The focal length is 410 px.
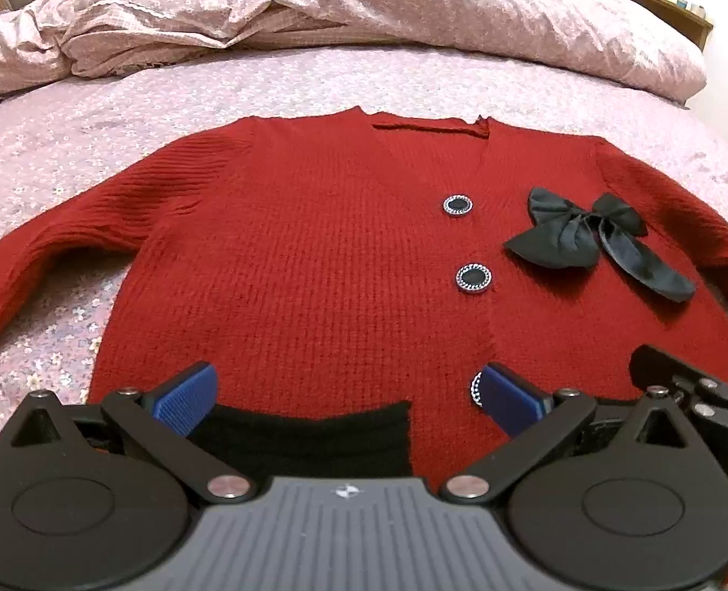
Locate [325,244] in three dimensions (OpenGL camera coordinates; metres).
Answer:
(-0.024, 0.032, -0.253)

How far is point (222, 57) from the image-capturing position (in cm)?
53.6

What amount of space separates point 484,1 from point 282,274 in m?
0.619

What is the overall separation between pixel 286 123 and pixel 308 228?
0.157 m

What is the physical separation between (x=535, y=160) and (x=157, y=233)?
32.9 centimetres

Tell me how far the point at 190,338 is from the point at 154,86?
1.534 feet

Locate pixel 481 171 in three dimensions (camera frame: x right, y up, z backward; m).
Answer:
(0.102, 0.106, -0.327)

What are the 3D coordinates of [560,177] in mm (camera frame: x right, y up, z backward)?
(182, 107, -331)

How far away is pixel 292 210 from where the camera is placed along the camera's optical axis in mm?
274

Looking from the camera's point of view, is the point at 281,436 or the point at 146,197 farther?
the point at 146,197

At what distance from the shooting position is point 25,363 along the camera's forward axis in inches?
6.94

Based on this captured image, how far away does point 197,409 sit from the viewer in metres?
0.117

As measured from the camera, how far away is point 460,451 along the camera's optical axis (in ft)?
0.583

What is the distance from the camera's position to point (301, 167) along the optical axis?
0.310 meters

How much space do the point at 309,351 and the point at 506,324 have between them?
0.109 meters

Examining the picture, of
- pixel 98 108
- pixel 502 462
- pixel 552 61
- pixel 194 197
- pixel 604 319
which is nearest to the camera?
pixel 502 462

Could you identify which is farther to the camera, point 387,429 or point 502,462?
point 387,429

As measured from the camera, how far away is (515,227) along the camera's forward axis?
0.278 meters

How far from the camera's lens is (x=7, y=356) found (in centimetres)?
17.5

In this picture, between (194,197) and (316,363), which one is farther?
(194,197)

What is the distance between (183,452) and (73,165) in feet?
1.297

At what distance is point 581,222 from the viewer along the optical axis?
0.282 metres

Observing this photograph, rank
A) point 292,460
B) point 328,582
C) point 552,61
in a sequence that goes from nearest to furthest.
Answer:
point 328,582
point 292,460
point 552,61
